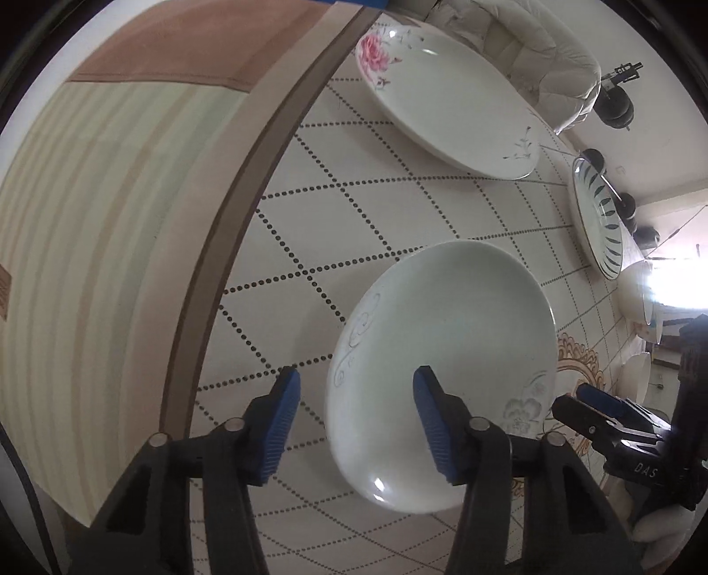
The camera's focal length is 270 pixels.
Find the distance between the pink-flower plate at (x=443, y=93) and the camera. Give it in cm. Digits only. 21.8
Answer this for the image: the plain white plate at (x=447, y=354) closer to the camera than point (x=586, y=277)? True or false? True
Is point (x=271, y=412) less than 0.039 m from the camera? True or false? False
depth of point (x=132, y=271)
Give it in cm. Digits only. 14.2
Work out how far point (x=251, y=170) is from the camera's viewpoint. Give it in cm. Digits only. 16.7
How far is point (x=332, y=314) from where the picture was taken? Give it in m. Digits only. 0.179
